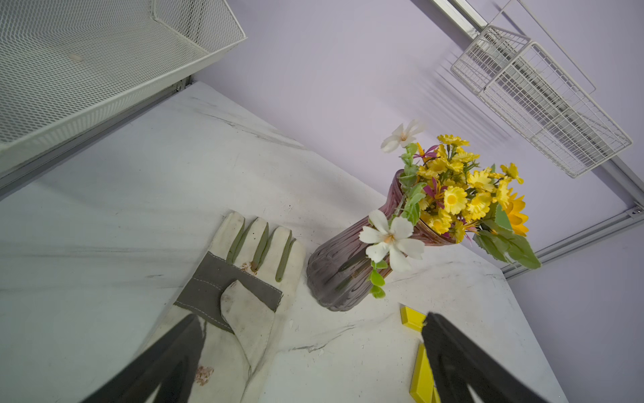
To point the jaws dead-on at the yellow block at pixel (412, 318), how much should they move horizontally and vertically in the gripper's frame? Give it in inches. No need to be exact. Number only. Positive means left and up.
(-7, -12)
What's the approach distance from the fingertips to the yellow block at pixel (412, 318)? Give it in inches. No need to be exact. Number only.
9
